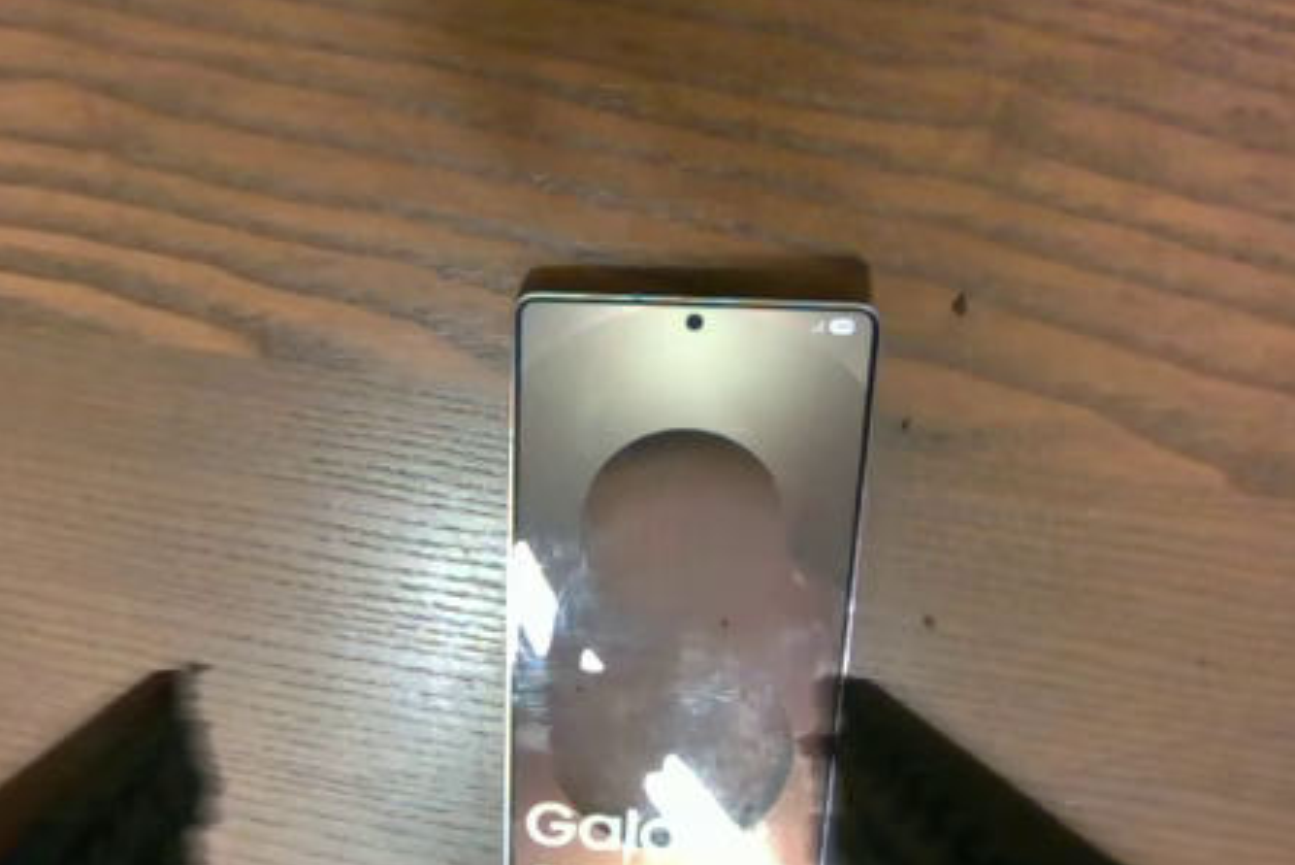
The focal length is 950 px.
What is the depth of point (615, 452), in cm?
21.4
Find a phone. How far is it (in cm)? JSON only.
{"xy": [688, 397], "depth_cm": 20.8}
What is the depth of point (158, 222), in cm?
21.3
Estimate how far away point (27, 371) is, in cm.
22.3
